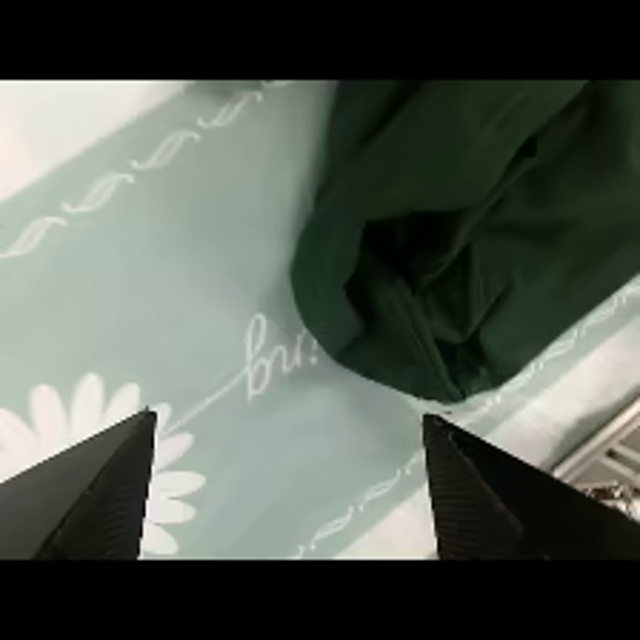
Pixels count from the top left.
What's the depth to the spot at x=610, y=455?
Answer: about 43.9 cm
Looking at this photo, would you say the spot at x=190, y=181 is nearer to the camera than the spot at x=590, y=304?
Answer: yes
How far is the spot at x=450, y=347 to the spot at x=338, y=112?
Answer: about 13.7 cm
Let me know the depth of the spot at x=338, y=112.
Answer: about 33.0 cm
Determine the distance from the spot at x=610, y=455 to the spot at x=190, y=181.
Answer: about 31.6 cm
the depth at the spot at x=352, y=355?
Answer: about 34.0 cm
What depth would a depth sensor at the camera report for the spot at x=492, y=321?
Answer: about 37.6 cm
